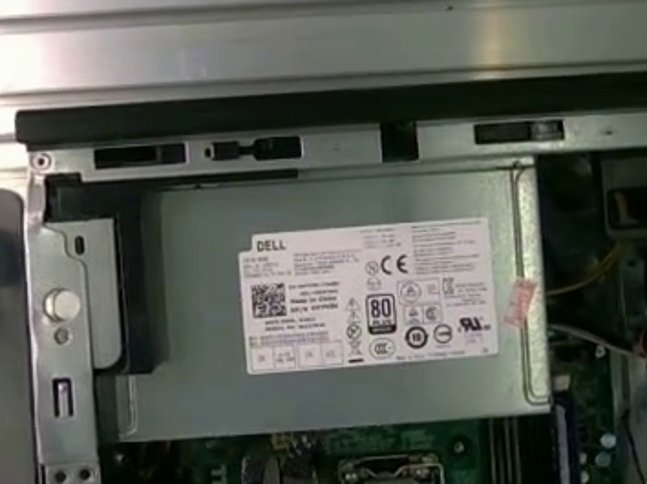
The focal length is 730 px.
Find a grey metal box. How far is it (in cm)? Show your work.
Location: (201, 393)
Edges: (150, 311), (531, 285)
Size in pixels = √((531 − 150)² + (311 − 285)²) = 382 px
Physical size ≈ 11.6 cm
Depth = focal length × physical size ÷ size in pixels = 730 × 11.6 ÷ 382 = 22.2 cm
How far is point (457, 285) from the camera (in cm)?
22.0
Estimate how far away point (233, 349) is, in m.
0.219
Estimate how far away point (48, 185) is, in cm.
21.0
